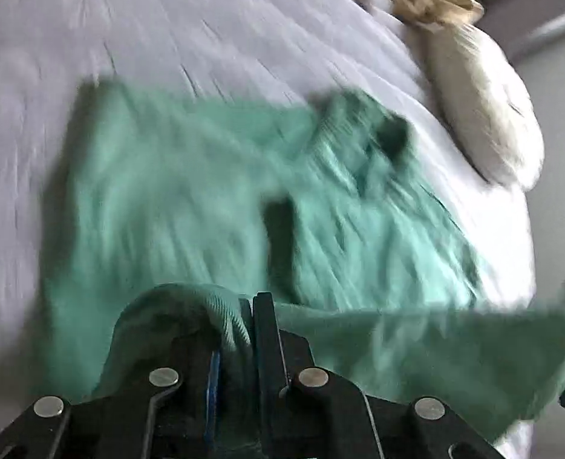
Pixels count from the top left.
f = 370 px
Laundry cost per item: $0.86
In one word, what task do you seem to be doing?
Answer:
Folding
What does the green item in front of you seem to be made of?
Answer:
Soft woven fabric
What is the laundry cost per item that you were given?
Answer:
$0.86 per item
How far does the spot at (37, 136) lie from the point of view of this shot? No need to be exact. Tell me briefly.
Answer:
The depth is 19 centimeters.
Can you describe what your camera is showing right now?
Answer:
A green garment or cloth lies partly folded and wrinkled on a pale surface, with my dark gripper at the bottom edge and part of the fabric raised in front of it.
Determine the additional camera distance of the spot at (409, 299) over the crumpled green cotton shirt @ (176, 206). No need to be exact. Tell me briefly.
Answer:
Around 12 centimeters, I think.
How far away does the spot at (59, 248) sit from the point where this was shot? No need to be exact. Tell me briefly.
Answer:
The spot at (59, 248) sits about 19 centimeters away.
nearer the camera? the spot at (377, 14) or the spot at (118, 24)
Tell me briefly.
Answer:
The spot at (118, 24) is in front.
